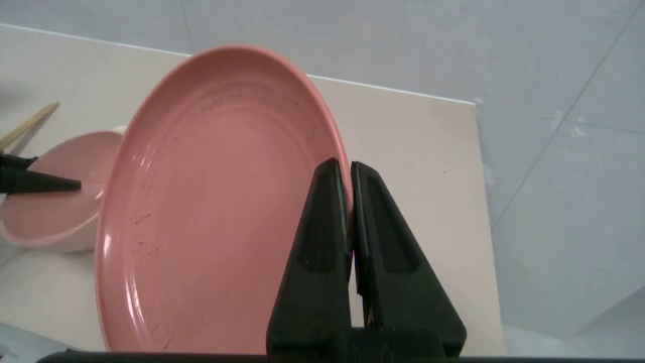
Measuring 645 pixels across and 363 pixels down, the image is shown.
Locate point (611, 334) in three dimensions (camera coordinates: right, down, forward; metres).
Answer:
(0.970, 0.520, 1.090)

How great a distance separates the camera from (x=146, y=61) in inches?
29.25

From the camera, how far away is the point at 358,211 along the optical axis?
0.099 meters

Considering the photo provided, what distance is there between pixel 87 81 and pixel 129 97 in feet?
0.413

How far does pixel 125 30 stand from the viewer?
738mm

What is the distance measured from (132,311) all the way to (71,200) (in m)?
0.295

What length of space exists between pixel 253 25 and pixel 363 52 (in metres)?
0.224

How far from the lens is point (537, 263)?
912 mm

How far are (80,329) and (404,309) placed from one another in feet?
1.246

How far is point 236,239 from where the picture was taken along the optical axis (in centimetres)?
16.1

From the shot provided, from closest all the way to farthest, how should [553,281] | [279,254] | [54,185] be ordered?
1. [279,254]
2. [54,185]
3. [553,281]

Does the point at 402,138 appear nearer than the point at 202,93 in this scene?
No

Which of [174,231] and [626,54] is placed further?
[626,54]

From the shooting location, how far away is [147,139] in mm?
188

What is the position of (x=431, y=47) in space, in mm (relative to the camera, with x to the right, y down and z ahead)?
(200, -238, 594)

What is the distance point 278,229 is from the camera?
148mm

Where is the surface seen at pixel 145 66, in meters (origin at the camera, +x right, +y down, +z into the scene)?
(-0.393, -0.253, 0.733)

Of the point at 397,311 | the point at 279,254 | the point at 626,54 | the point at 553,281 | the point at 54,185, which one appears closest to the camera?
the point at 397,311

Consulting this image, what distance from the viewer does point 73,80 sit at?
2.274 feet

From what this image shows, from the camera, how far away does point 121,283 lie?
18.3 centimetres

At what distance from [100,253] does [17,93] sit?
0.702m

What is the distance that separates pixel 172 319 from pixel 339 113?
51.5 cm

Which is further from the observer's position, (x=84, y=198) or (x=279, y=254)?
(x=84, y=198)
